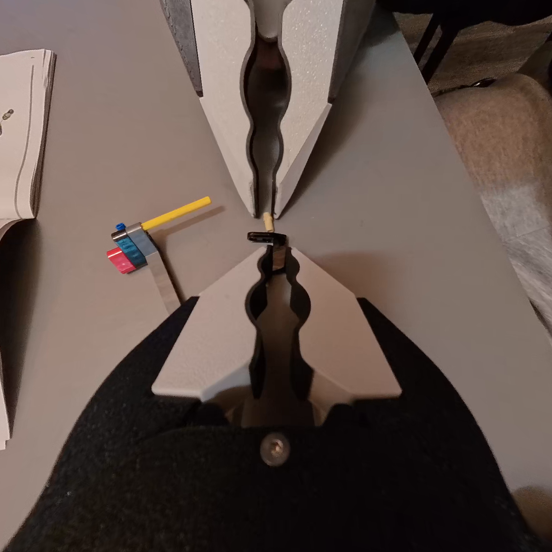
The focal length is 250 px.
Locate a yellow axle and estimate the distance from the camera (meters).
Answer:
[176,213], 0.140 meters

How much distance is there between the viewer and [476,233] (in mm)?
159

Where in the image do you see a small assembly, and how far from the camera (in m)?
[134,246], 0.139 m

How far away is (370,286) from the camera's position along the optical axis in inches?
5.89

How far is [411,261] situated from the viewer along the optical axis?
0.154 metres

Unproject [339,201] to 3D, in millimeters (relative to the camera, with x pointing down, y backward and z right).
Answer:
(-49, -163, 41)

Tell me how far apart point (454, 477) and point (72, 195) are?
0.220 m

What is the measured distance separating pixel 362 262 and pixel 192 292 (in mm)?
104

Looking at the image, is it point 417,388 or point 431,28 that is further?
point 431,28

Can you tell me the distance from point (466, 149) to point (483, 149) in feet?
0.049

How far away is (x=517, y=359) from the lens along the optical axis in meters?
0.140

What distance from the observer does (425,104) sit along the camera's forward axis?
7.26 inches

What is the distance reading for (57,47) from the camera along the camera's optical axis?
0.192 m

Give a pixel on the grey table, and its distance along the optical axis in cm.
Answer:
[382,236], 15.8 cm

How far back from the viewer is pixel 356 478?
46 millimetres

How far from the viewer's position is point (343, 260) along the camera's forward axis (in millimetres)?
153

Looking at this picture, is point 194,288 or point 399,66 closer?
point 194,288

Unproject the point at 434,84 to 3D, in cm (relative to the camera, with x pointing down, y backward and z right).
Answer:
(-87.3, -114.0, 71.9)

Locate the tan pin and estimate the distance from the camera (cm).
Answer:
(266, 221), 15.6 cm

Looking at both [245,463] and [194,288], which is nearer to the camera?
[245,463]

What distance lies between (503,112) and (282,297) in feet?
1.063
